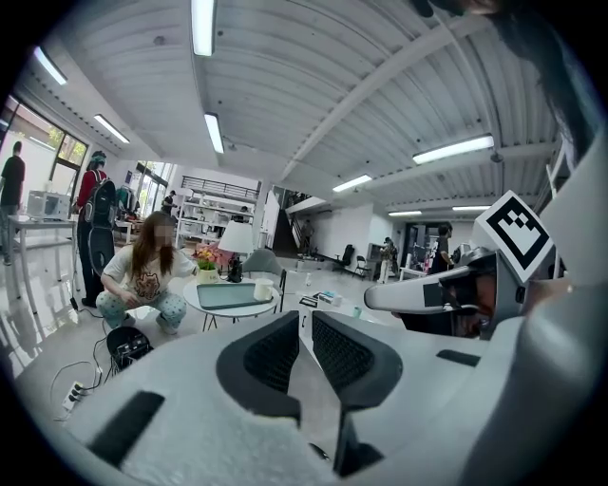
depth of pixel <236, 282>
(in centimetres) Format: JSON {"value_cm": 81.0}
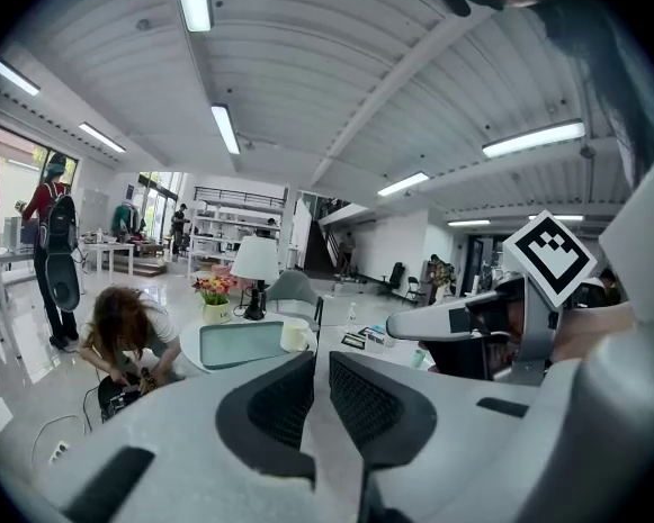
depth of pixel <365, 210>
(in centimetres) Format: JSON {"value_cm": 540.6}
